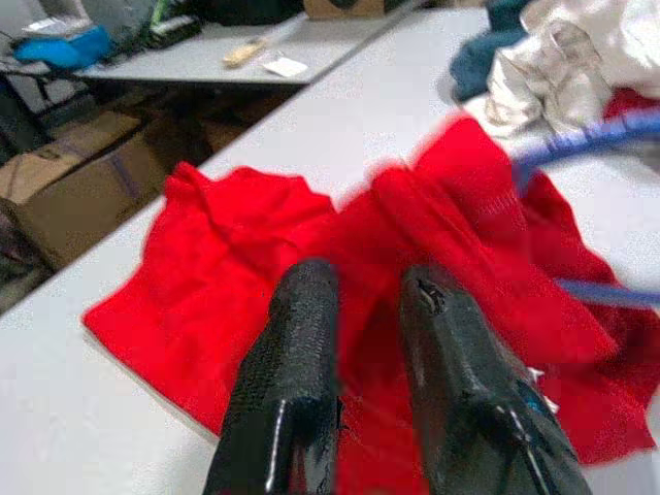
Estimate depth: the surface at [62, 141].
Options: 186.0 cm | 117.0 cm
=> 117.0 cm
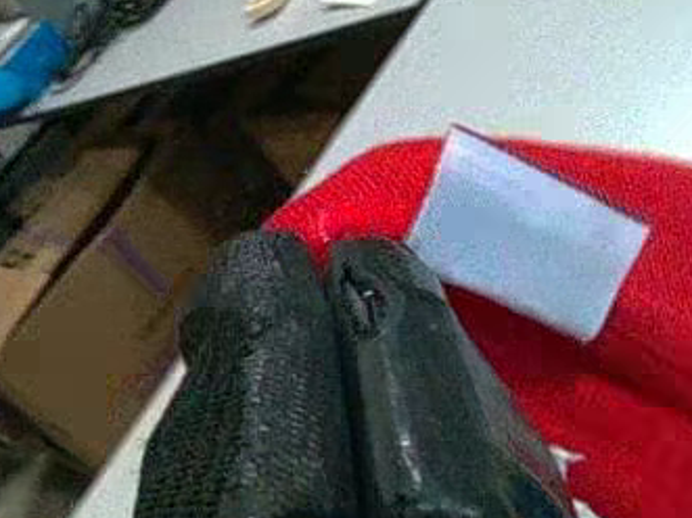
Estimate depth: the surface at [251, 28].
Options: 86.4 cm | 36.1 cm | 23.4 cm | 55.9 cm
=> 86.4 cm
